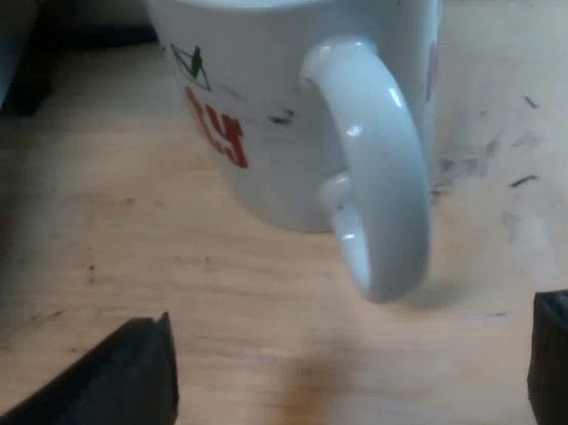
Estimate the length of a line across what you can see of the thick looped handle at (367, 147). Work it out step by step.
True size ≈ 6.5 cm
Opposite edges: (352, 38), (390, 300)
Apparent size = √((390 − 352)² + (300 − 38)²) = 265 px
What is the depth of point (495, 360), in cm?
18.6
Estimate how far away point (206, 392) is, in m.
0.187
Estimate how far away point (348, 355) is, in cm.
19.0
